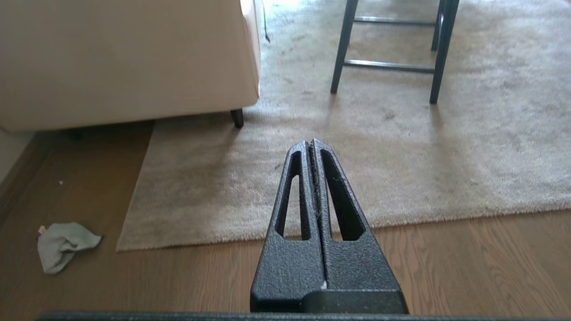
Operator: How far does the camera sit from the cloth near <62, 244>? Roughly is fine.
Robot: 79 centimetres
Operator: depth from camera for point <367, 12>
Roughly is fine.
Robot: 154 centimetres
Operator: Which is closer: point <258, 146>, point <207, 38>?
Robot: point <207, 38>
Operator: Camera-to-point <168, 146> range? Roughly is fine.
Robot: 105 centimetres
